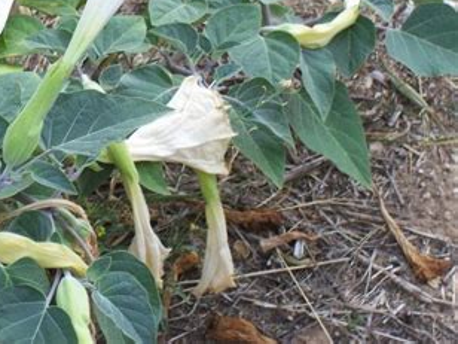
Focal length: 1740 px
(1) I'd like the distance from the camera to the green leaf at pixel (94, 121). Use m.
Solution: About 0.944 m.
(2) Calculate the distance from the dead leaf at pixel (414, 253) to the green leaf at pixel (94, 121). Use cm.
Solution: Straight line: 39.8 cm.
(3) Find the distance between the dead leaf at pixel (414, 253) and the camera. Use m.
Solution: Approximately 1.254 m.
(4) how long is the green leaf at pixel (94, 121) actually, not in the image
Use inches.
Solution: I'd say 2.7 in.
